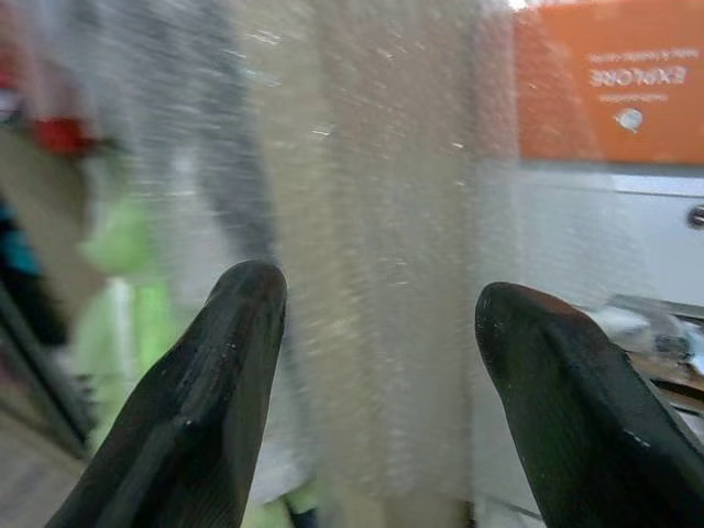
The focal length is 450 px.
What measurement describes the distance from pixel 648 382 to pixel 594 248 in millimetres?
376

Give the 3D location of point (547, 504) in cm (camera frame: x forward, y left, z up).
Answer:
(7.4, -3.2, -4.0)

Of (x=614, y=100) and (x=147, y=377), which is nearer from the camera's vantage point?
(x=147, y=377)

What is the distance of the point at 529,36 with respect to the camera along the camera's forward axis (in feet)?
1.121

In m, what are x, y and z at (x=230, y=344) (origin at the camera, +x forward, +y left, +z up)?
(0.067, 0.019, -0.012)

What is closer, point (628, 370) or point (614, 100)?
point (628, 370)

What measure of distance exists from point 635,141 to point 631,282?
129 millimetres

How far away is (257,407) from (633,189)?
0.399 m

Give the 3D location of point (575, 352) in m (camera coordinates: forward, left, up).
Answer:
(0.067, -0.033, -0.013)

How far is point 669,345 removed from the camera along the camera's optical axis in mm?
437

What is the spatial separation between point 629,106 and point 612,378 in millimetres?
367

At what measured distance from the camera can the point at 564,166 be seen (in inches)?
14.78

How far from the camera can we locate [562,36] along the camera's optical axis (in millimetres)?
338

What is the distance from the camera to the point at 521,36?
0.343m

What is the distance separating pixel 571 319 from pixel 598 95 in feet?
1.145

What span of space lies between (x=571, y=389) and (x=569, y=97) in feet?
1.170

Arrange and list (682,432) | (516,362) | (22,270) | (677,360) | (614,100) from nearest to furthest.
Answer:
(682,432) < (516,362) < (614,100) < (677,360) < (22,270)

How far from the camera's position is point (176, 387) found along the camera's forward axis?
0.061 metres

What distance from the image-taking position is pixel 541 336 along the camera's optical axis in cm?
7.3

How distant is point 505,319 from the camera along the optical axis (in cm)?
9.0

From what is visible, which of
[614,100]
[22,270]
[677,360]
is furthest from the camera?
[22,270]

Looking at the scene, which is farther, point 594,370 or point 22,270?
point 22,270

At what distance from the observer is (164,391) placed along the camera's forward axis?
2.38 inches
